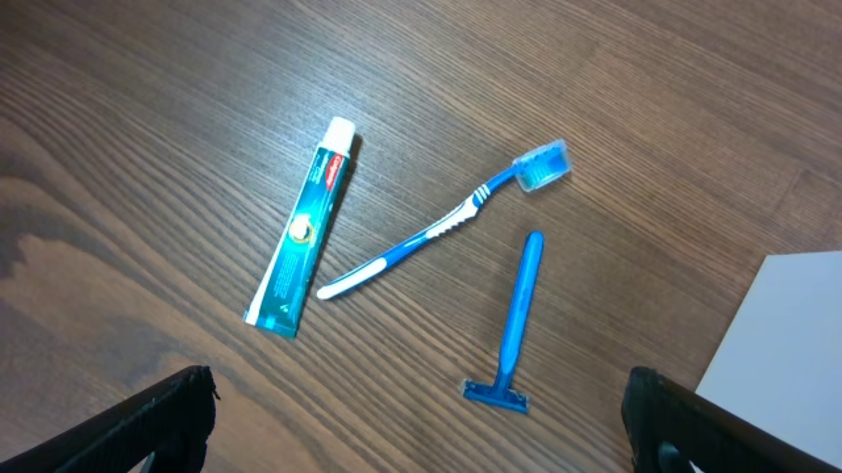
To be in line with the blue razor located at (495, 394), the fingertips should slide 4.6 cm right.
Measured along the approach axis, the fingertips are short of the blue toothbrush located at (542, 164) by 20.0 cm.
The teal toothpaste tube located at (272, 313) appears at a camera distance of 27.3 cm.
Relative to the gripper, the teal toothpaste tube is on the left.
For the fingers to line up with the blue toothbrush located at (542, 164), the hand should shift 7.9 cm right.
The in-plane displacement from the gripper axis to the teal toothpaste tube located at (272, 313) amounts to 9.5 cm left and 9.2 cm down.
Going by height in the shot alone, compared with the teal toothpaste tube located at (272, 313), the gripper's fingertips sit lower.
